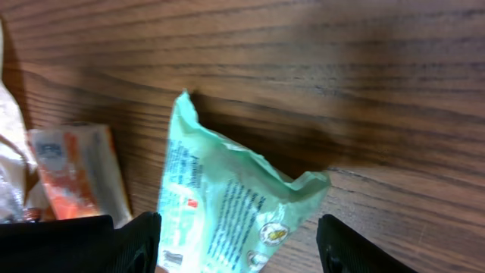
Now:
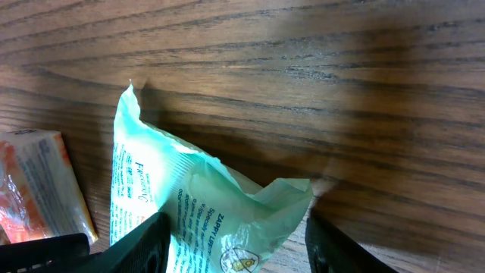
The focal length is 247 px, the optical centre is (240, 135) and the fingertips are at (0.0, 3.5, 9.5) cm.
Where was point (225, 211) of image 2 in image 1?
[266, 195]
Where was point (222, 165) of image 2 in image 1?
[265, 161]
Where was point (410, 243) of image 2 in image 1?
[400, 222]
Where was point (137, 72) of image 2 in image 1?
[188, 80]
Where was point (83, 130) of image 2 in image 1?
[129, 124]
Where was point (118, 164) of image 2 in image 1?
[174, 157]
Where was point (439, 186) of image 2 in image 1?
[424, 180]
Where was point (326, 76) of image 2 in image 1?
[344, 95]
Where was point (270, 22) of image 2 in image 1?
[303, 51]
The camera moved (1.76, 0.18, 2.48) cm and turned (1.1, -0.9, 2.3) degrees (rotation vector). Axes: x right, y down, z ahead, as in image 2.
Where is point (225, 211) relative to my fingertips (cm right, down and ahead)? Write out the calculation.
Match in image 1: (266, 195)
Lens distortion: small
With the camera's turn undone = (266, 195) rotated by (-1.1, 0.9, -2.3) degrees = (273, 199)
Parallax in x = 273 − 225 = 48 px
Pixels from centre = 273 − 240 = 33 px
Depth = (focal length × move right − pixels from centre × move ahead) ÷ parallax = (247 × 1.76 − 33 × 2.48) ÷ 48 = (434.72 − 81.84) ÷ 48 = 352.88 ÷ 48 = 7.4 cm
Right of the camera = (x − centre x) × depth ÷ focal length = (225 − 240) × 7.4 ÷ 247 = -0.4 cm
Down from the camera = (y − centre y) × depth ÷ focal length = (211 − 135) × 7.4 ÷ 247 = 2.3 cm
From the fingertips = (right, down, depth) − fingertips = (-0.4, 2.3, 7.4) − (0.0, 3.5, 9.5) = (-0.4, -1.2, -2.1) cm
Would the fingertips close on that exact spot? no
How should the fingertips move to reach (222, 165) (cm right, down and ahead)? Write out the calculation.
Match in image 1: (265, 161)
Lens distortion: small
With the camera's turn undone = (265, 161) rotated by (-1.1, 0.9, -2.3) degrees = (270, 165)
Parallax in x = 270 − 222 = 48 px
Pixels from centre = 270 − 240 = 30 px
Depth = (focal length × move right − pixels from centre × move ahead) ÷ parallax = (247 × 1.76 − 30 × 2.48) ÷ 48 = (434.72 − 74.4) ÷ 48 = 360.32 ÷ 48 = 7.5 cm
Right of the camera = (x − centre x) × depth ÷ focal length = (222 − 240) × 7.5 ÷ 247 = -0.5 cm
Down from the camera = (y − centre y) × depth ÷ focal length = (165 − 135) × 7.5 ÷ 247 = 0.9 cm
From the fingertips = (right, down, depth) − fingertips = (-0.5, 0.9, 7.5) − (0.0, 3.5, 9.5) = (-0.5, -2.6, -2.0) cm
Would the fingertips close on that exact spot? no
